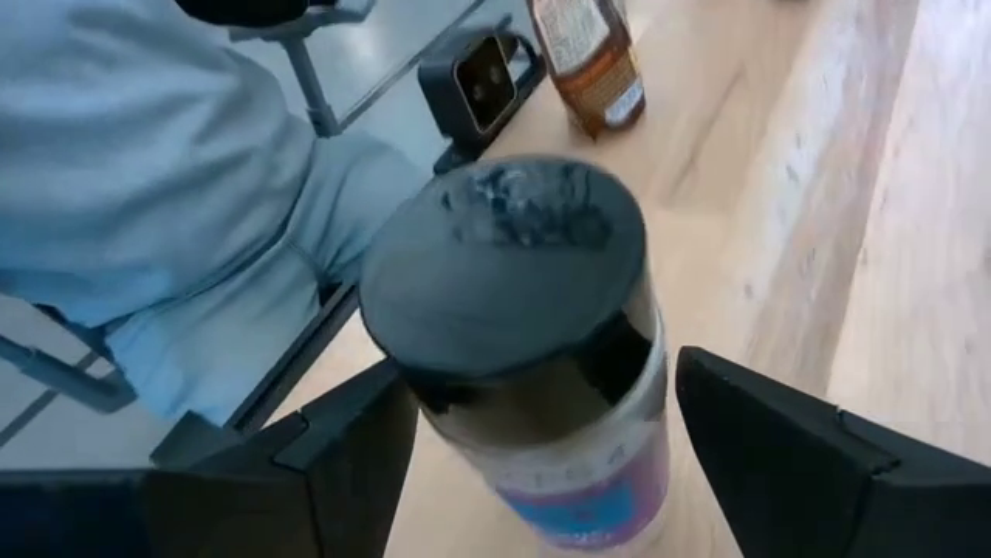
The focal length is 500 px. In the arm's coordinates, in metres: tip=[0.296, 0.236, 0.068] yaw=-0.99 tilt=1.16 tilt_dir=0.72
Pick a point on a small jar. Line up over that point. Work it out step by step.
Small jar: at (525, 357)
Where the gripper would land: (596, 485)
Offset right in the image ≈ 0.005 m (measured parallel to the ground, though from here the point appears left of the landing spot)
Offset up in the image ≈ -0.027 m (measured parallel to the ground, though from here the point appears above the landing spot)
Image right, in the arm's axes = (cos(yaw), sin(yaw)) = (cos(-0.99), sin(-0.99)) = (0.549, -0.836)
Image up, in the arm's axes = (-sin(yaw), cos(yaw)) = (0.836, 0.549)
Move = offset right × image right + offset up × image up = 0.005 × (0.549, -0.836) + (-0.027) × (0.836, 0.549) = (-0.020, -0.019) m
Goal = tip + move = (0.296, 0.236) + (-0.020, -0.019) = (0.276, 0.217) m
Length of the move = √((-0.020)² + (-0.019)²) = 0.028 m
Lined up to begin with (within 0.02 m)? 0.028 ≥ 0.02, so no
